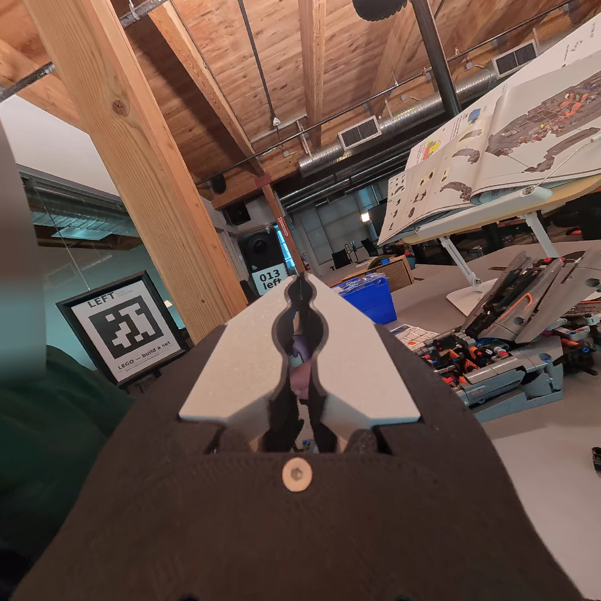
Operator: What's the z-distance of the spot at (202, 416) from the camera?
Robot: About 6.4 centimetres
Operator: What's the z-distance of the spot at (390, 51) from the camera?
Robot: About 355.8 centimetres
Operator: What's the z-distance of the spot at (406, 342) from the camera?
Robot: About 46.3 centimetres
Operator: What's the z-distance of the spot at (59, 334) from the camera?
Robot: About 166.5 centimetres
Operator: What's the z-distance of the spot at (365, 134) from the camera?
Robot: About 440.3 centimetres
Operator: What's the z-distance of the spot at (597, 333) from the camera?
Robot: About 24.4 centimetres
